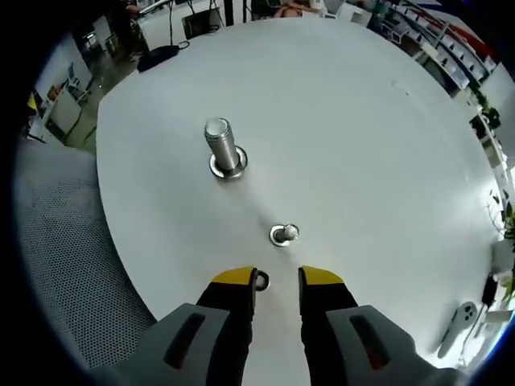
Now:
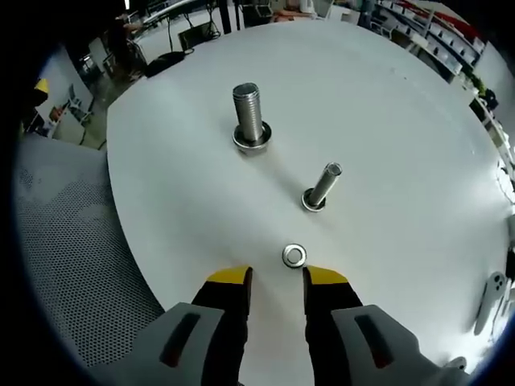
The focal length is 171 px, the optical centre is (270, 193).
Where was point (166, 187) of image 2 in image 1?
[149, 204]
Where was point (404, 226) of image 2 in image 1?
[372, 261]
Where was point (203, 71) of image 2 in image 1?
[193, 71]
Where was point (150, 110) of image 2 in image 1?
[138, 113]
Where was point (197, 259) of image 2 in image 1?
[177, 275]
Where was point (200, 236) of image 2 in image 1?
[180, 255]
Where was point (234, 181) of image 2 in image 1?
[210, 207]
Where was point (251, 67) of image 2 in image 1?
[243, 72]
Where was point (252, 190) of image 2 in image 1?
[226, 218]
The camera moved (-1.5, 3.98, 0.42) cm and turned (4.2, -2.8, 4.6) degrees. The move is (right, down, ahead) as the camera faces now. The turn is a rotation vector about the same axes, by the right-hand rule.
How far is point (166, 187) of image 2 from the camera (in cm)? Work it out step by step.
In image 1: (149, 204)
Lens distortion: too large to triangulate
Depth ≈ 15.3 cm
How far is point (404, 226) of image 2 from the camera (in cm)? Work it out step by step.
In image 1: (372, 261)
Lens distortion: too large to triangulate
Depth ≈ 13.1 cm
